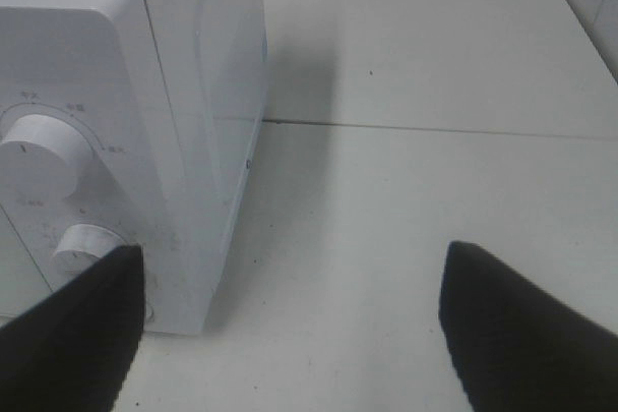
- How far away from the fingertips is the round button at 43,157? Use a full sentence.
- The gap between the jaw tips and the round button at 43,157 is about 5.8 in.
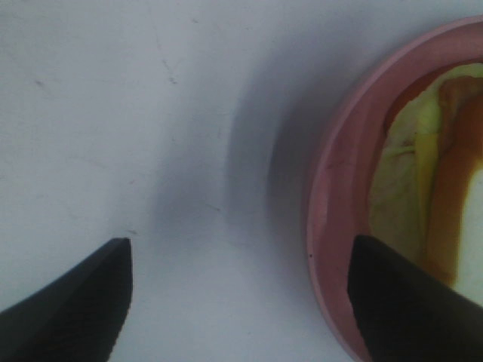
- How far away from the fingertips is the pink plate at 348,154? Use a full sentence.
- The gap between the jaw tips and the pink plate at 348,154 is about 4.5 in.
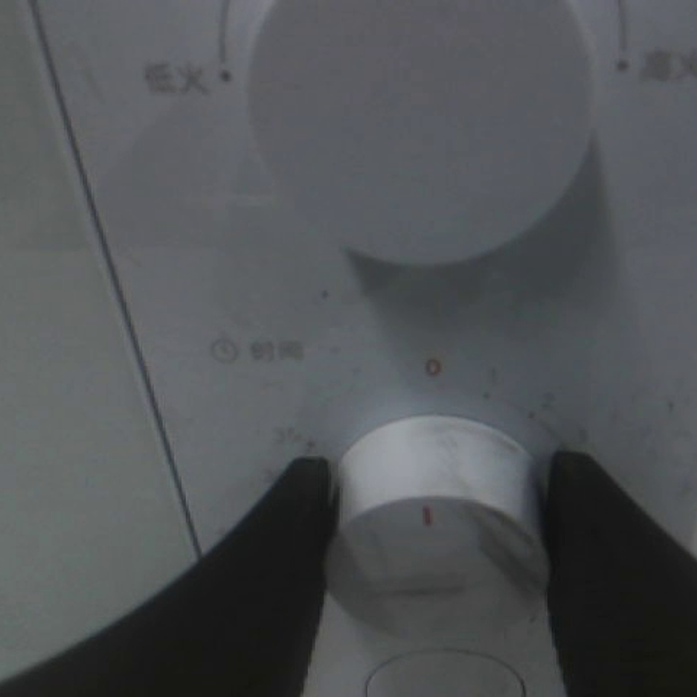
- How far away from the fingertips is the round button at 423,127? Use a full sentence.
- The gap between the jaw tips and the round button at 423,127 is about 2.7 in.
